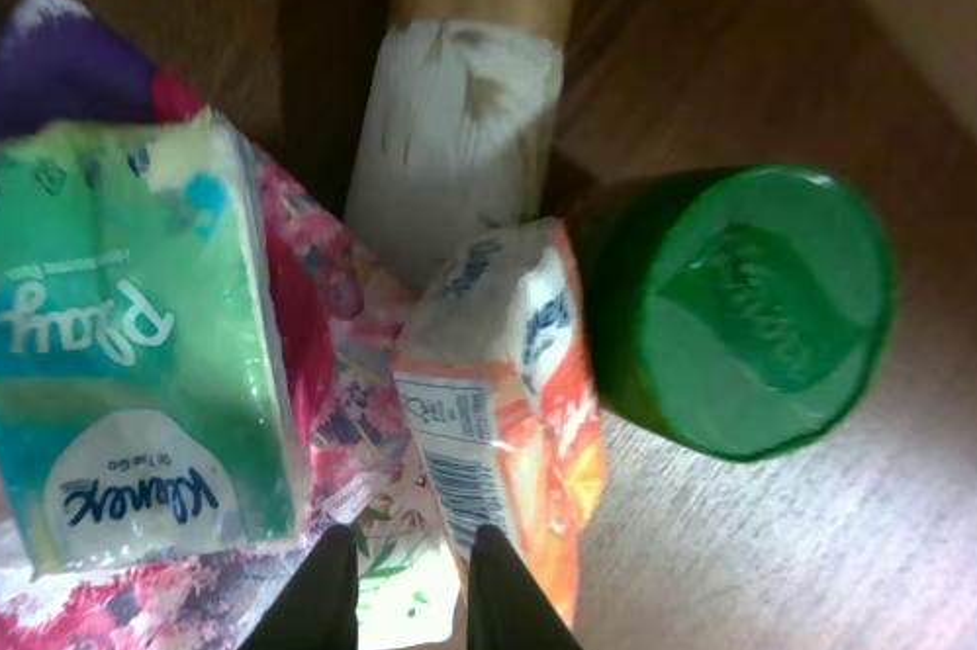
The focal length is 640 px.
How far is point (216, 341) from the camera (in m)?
0.104
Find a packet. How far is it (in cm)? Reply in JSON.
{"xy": [94, 224], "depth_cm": 10.0}
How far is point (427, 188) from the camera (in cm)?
15.7
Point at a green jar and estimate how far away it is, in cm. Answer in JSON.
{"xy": [739, 267], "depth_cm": 13.3}
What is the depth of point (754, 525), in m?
0.247
